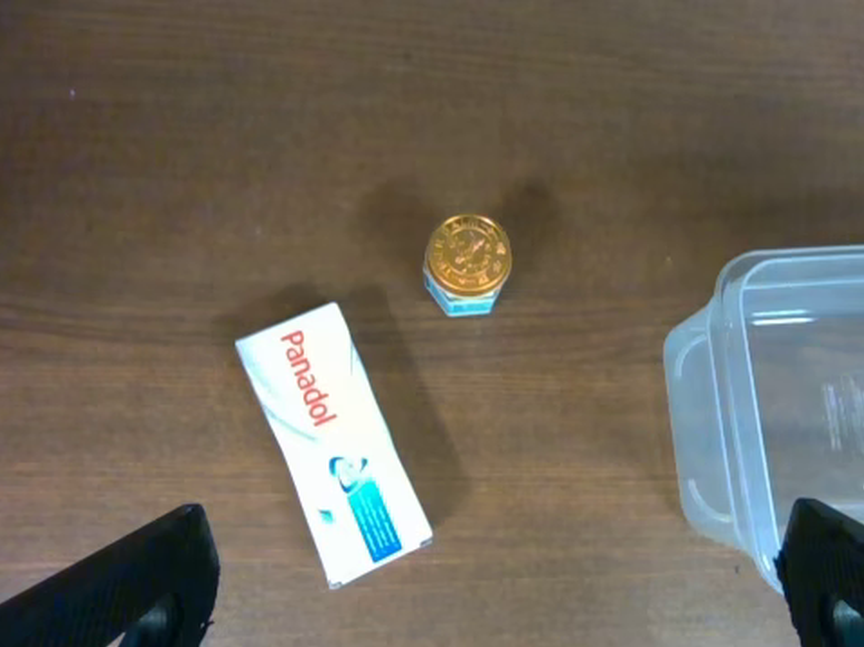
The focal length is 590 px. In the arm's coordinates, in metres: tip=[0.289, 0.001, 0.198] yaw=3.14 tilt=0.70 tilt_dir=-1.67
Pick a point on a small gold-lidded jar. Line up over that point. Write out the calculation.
Small gold-lidded jar: pixel (469, 250)
Where the gripper would land: (467, 490)
Error right in the image ≈ -0.004 m
Error up in the image ≈ 0.109 m
Image right, in the arm's axes = (cos(yaw), sin(yaw)) = (cos(3.14), sin(3.14)) = (-1.000, 0.002)
Image up, in the arm's axes = (-sin(yaw), cos(yaw)) = (-0.002, -1.000)
Move = error right × image right + error up × image up = -0.004 × (-1.000, 0.002) + 0.109 × (-0.002, -1.000) = (0.004, -0.109) m
New position = tip + move = (0.289, 0.001) + (0.004, -0.109) = (0.293, -0.108) m
Distance to move = √(0.004² + (-0.109)²) = 0.109 m
Lined up to begin with (within 0.02 m)? 0.109 ≥ 0.02, so no
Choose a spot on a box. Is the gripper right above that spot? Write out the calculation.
Box: pixel (367, 523)
Where the gripper would land: (467, 490)
Error right in the image ≈ -0.045 m
Error up in the image ≈ -0.013 m
Image right, in the arm's axes = (cos(yaw), sin(yaw)) = (cos(3.14), sin(3.14)) = (-1.000, 0.002)
Image up, in the arm's axes = (-sin(yaw), cos(yaw)) = (-0.002, -1.000)
Move = error right × image right + error up × image up = -0.045 × (-1.000, 0.002) + (-0.013) × (-0.002, -1.000) = (0.045, 0.013) m
New position = tip + move = (0.289, 0.001) + (0.045, 0.013) = (0.334, 0.014) m
Distance to move = √(0.045² + 0.013²) = 0.047 m
Lined up (within 0.02 m)? 0.047 ≥ 0.02, so no
